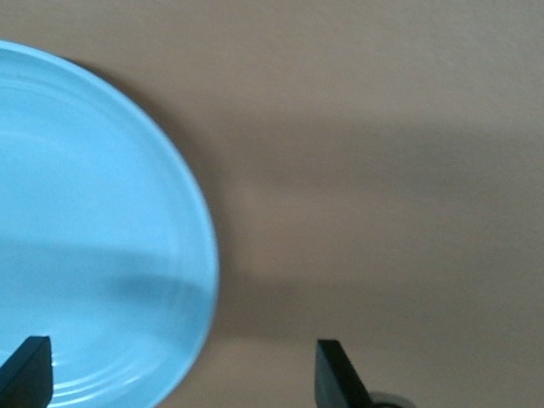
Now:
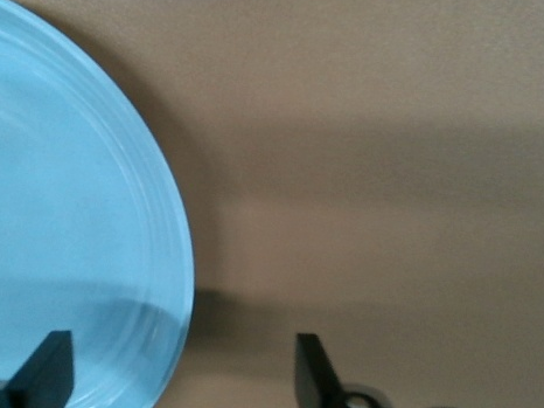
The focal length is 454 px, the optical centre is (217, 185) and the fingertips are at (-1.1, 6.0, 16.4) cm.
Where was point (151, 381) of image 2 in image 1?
[186, 347]
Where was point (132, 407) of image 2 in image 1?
[170, 369]
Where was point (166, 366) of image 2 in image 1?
[198, 333]
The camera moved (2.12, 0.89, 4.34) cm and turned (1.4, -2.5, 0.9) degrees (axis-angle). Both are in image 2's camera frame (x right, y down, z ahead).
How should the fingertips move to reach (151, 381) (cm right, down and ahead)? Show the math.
In image 1: (186, 347)
Lens distortion: small
Without the rotation = (186, 347) rotated by (-1.4, 2.5, -0.9) degrees = (208, 360)
Disparity in x = 208 - 151 = 57 px
Pixels from centre = 208 - 217 = -9 px
Depth = (focal length · move right - pixels from centre · move ahead) / disparity = (454 · 2.12 - (-9) · 4.34) / 57 = (962.48 - (-39.06)) / 57 = 1001.54 / 57 = 17.6 cm
Right of the camera = (x - centre x) · depth / focal length = (151 - 217) · 17.6 / 454 = -2.6 cm
Down from the camera = (y - centre y) · depth / focal length = (381 - 185) · 17.6 / 454 = 7.6 cm
Offset = (right, down, depth) - fingertips = (-2.6, 7.6, 17.6) - (-1.1, 6.0, 16.4) = (-1.5, 1.6, 1.2) cm
If I closed now, would that point be between the fingertips? maybe
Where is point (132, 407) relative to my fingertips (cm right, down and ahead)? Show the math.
In image 1: (170, 369)
Lens distortion: small
Without the rotation = (170, 369) rotated by (-1.4, 2.5, -0.9) degrees = (193, 382)
Disparity in x = 193 - 132 = 61 px
Pixels from centre = 193 - 217 = -24 px
Depth = (focal length · move right - pixels from centre · move ahead) / disparity = (454 · 2.12 - (-24) · 4.34) / 61 = (962.48 - (-104.16)) / 61 = 1066.64 / 61 = 17.5 cm
Right of the camera = (x - centre x) · depth / focal length = (132 - 217) · 17.5 / 454 = -3.3 cm
Down from the camera = (y - centre y) · depth / focal length = (407 - 185) · 17.5 / 454 = 8.6 cm
Offset = (right, down, depth) - fingertips = (-3.3, 8.6, 17.5) - (-1.1, 6.0, 16.4) = (-2.2, 2.6, 1.1) cm
If I closed now, would that point be between the fingertips? no
